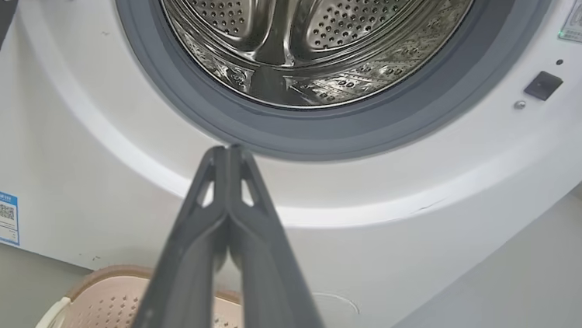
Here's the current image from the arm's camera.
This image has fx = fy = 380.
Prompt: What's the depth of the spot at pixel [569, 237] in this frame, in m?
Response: 1.212 meters

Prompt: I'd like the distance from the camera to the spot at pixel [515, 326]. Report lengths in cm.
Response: 85.3 centimeters

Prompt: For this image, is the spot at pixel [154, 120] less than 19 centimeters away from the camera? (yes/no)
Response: no

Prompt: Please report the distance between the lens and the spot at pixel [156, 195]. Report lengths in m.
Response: 0.413 meters

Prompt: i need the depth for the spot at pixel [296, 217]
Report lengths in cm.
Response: 44.5 centimeters

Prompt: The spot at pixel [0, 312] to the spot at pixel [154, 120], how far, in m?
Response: 0.339 meters

